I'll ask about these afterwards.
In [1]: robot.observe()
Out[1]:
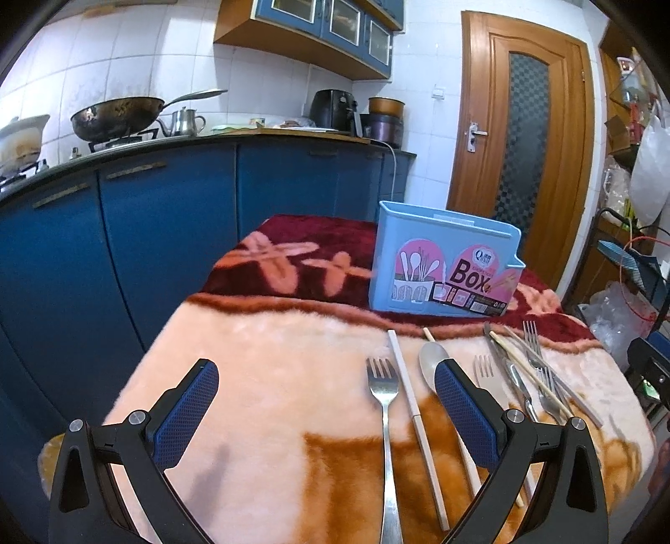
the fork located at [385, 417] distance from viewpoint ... 6 in.
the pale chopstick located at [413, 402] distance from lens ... 7 in.
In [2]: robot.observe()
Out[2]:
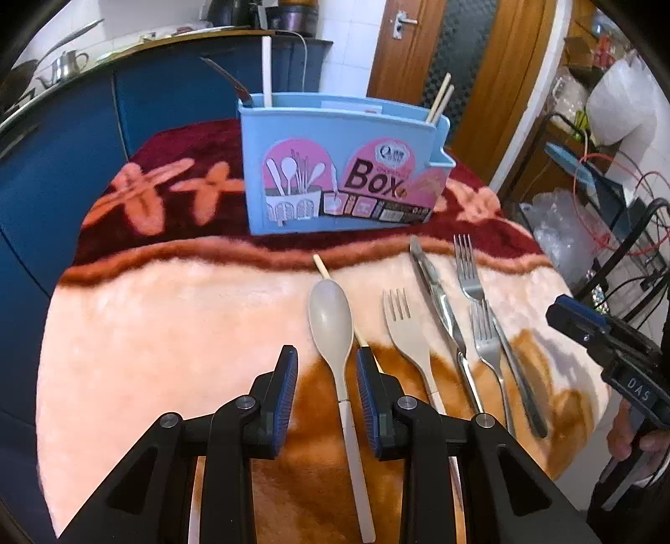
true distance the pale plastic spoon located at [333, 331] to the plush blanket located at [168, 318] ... 4 in.
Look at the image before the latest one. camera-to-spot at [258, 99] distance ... 40 in.
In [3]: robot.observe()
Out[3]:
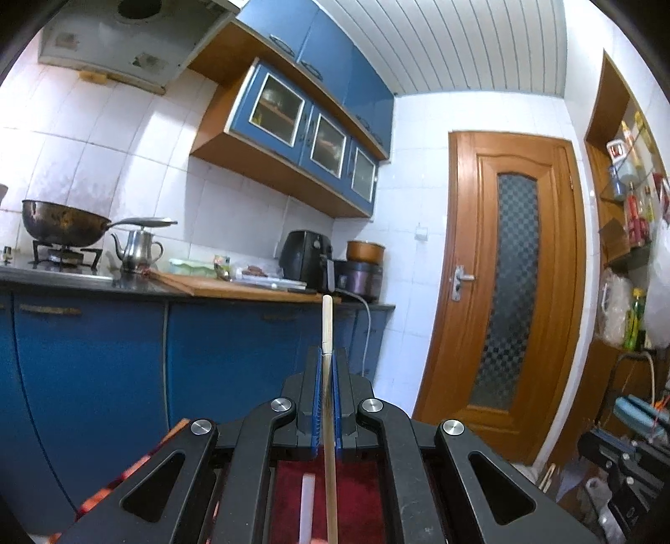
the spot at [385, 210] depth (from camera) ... 62 in.
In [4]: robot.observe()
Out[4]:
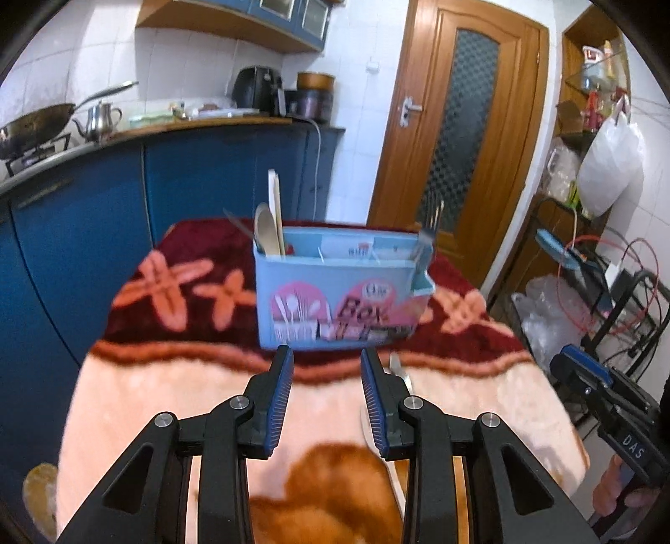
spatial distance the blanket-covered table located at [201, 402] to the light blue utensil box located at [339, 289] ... 6 in.
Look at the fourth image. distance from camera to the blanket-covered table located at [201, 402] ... 8 in.
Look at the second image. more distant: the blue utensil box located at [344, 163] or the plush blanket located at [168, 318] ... The blue utensil box.
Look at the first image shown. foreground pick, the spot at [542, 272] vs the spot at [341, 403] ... The spot at [341, 403].
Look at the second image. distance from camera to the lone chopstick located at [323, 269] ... 7 in.
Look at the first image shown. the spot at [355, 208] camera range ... 46 in.
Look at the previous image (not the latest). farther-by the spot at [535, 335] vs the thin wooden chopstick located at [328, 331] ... 34 in.
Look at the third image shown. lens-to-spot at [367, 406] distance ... 3 in.
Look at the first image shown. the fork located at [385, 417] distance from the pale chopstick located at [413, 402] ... 1 in.
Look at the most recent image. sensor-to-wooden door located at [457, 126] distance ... 42 in.
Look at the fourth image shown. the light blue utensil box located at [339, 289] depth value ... 9 in.
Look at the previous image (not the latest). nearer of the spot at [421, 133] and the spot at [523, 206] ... The spot at [523, 206].
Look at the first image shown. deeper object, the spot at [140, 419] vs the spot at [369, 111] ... The spot at [369, 111].
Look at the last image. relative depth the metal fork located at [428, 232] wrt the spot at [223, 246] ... -5 in.
